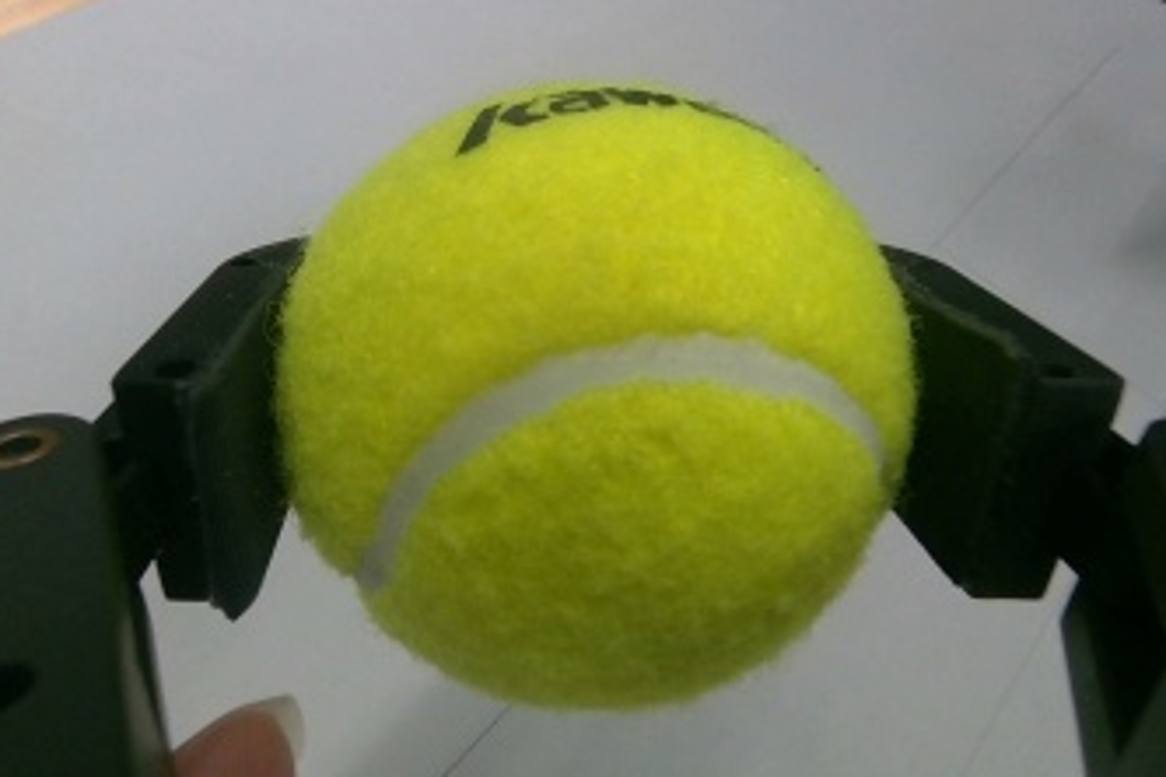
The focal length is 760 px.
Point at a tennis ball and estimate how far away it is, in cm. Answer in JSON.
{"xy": [600, 386], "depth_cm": 6.5}
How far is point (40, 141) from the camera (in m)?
0.260
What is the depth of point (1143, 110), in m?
0.344
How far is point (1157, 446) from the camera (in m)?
0.070
